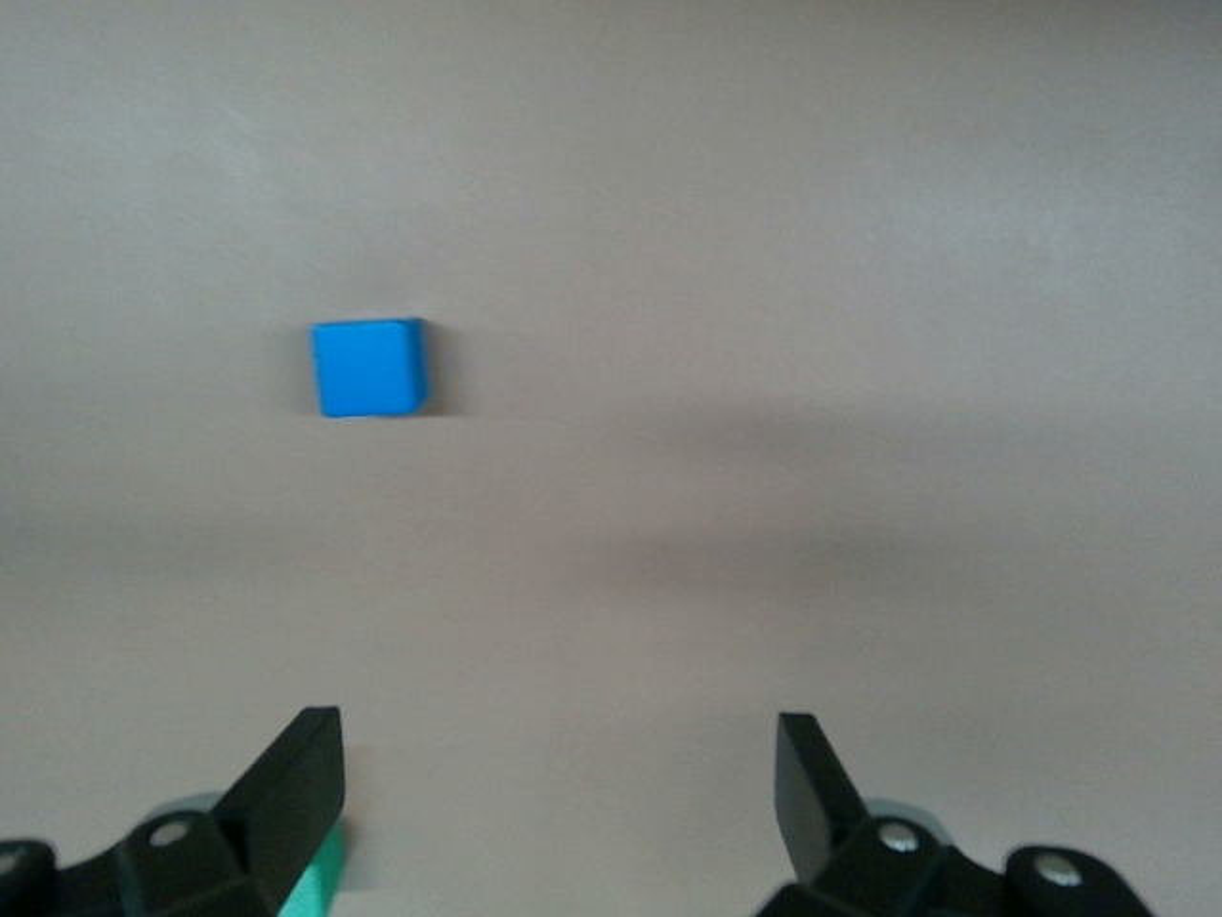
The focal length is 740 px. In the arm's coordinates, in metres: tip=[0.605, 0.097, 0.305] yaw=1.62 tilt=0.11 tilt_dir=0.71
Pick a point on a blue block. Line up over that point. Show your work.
Blue block: pixel (369, 369)
Going straight down, the gripper lands at: (559, 458)
Offset right in the image ≈ -0.100 m
Offset up in the image ≈ 0.061 m
Image right, in the arm's axes = (cos(yaw), sin(yaw)) = (cos(1.62), sin(1.62)) = (-0.049, 0.999)
Image up, in the arm's axes = (-sin(yaw), cos(yaw)) = (-0.999, -0.049)
Move = offset right · image right + offset up · image up = -0.100 · (-0.049, 0.999) + 0.061 · (-0.999, -0.049) = (-0.056, -0.103) m
Target = tip + move = (0.605, 0.097) + (-0.056, -0.103) = (0.549, -0.006) m
Distance to move = √((-0.056)² + (-0.103)²) = 0.117 m
Lined up before the move (within 0.02 m)? 0.117 ≥ 0.02, so no
